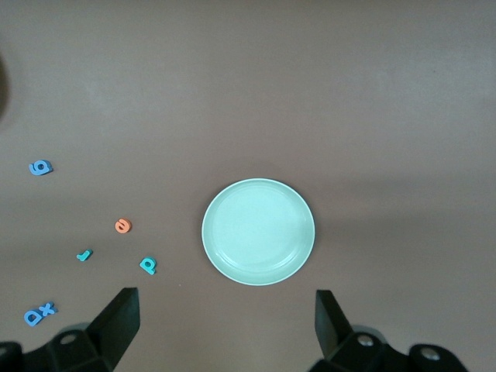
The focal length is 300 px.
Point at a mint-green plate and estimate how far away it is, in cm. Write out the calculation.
Location: (259, 228)
Opposite edges: (202, 232), (314, 232)
Apparent size = 314 − 202 = 112 px
True size ≈ 19.7 cm
Depth = focal length × true size ÷ apparent size = 300 × 19.7 ÷ 112 = 52.8 cm
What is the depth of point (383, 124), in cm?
51.4
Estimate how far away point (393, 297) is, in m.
0.576
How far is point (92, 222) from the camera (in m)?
0.552
